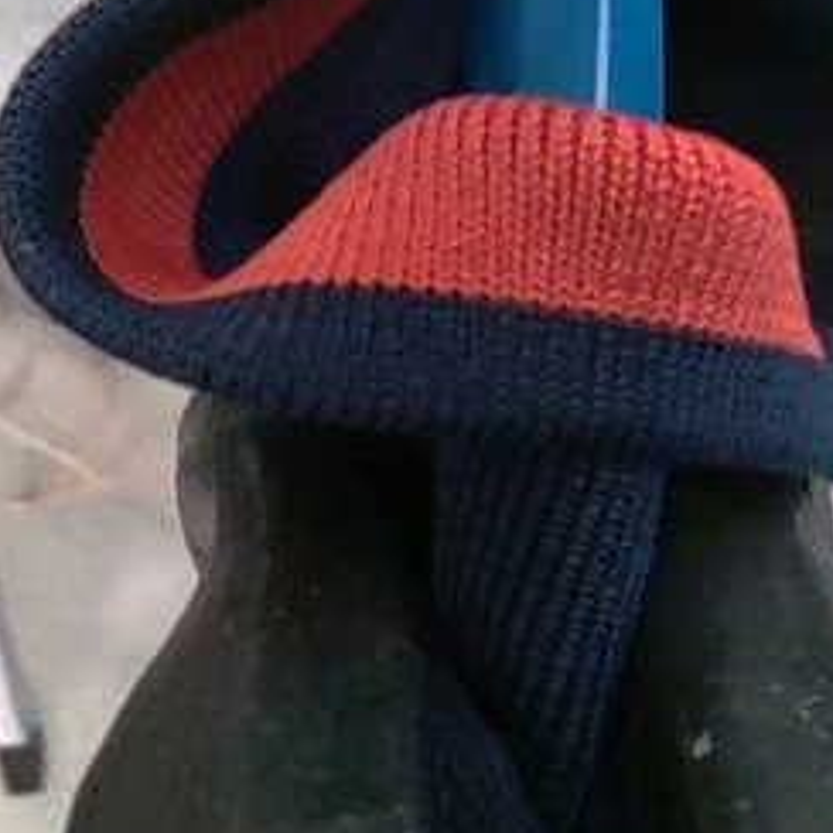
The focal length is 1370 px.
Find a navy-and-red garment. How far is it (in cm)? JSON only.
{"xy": [250, 179], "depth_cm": 8.8}
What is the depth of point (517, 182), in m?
0.064
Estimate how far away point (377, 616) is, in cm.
6.3
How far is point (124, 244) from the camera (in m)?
0.078
